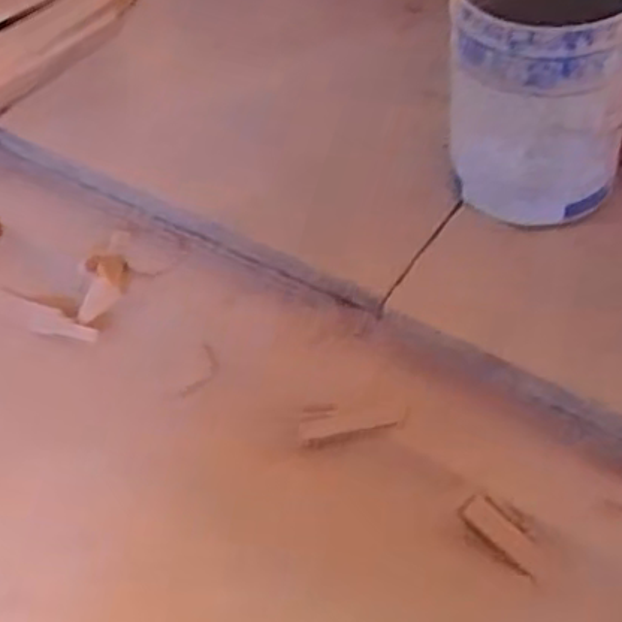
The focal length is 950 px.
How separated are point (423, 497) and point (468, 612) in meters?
0.165

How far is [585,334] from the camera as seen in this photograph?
1580 millimetres

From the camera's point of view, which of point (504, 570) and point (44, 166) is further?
point (44, 166)

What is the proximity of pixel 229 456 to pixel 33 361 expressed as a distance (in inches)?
15.55

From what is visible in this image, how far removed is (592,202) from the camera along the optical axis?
59.84 inches

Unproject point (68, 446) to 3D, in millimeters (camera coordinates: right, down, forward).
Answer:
(-367, 205, 1429)

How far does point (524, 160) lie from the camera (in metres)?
1.469

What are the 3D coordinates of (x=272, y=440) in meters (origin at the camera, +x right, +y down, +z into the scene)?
(-0.057, 0.193, 1.409)

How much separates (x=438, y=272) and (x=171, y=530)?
63.3 cm

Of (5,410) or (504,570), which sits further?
(5,410)

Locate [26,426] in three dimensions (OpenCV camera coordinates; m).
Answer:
(-0.443, 0.180, 1.471)

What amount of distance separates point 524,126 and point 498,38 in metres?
0.174

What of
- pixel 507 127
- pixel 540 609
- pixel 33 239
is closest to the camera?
pixel 540 609

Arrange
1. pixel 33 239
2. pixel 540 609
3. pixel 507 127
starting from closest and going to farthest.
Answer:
1. pixel 540 609
2. pixel 507 127
3. pixel 33 239

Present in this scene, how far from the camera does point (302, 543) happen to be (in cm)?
131.8

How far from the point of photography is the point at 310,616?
126.6cm

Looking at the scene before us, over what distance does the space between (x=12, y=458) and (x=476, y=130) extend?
86.8cm

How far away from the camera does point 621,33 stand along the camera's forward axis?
4.064 ft

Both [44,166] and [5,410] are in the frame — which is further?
[44,166]

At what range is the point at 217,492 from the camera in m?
1.379

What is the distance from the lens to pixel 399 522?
4.343 feet

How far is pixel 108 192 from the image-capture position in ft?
5.824

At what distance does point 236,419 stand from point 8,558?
1.240ft
